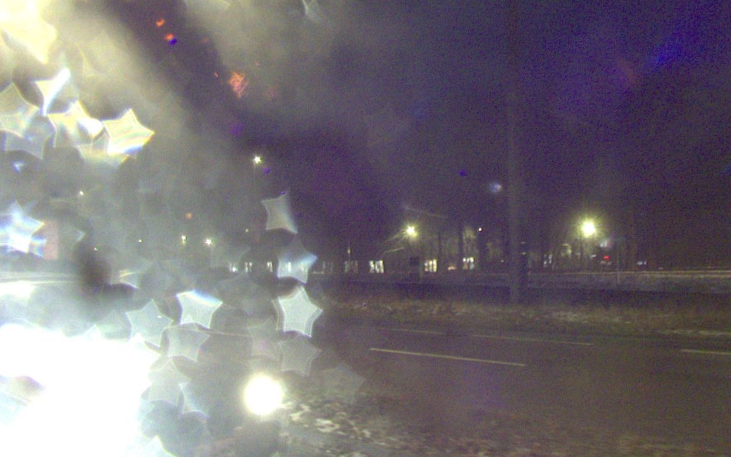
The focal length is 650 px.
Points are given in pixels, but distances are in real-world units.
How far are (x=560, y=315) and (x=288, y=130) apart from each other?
52501 mm

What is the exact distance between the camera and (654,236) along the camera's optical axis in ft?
163

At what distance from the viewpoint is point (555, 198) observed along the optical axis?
167ft

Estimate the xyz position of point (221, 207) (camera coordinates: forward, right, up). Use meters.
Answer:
(77.03, -17.20, 2.42)

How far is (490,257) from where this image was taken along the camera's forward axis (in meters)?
52.6

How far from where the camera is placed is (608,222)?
6061cm

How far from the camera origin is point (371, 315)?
16.5 m

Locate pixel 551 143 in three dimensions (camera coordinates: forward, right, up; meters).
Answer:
(55.89, 15.44, 6.92)

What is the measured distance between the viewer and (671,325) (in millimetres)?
12832

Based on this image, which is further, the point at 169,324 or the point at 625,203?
the point at 625,203

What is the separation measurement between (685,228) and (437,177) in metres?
23.6

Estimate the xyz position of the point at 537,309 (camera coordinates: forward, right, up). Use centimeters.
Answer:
(1668, 431, -199)

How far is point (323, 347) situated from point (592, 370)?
4.58m

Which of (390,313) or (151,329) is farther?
(390,313)

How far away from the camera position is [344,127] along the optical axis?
6512cm

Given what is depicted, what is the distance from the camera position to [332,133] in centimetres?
6538

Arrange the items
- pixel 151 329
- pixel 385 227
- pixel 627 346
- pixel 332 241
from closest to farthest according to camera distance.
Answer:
pixel 151 329, pixel 627 346, pixel 332 241, pixel 385 227

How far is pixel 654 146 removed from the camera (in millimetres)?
51125

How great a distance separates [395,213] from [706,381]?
174ft

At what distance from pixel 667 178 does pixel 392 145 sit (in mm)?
30077

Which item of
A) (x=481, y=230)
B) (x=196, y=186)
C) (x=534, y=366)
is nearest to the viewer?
(x=534, y=366)

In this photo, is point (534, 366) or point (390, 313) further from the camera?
point (390, 313)

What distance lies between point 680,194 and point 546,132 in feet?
37.2
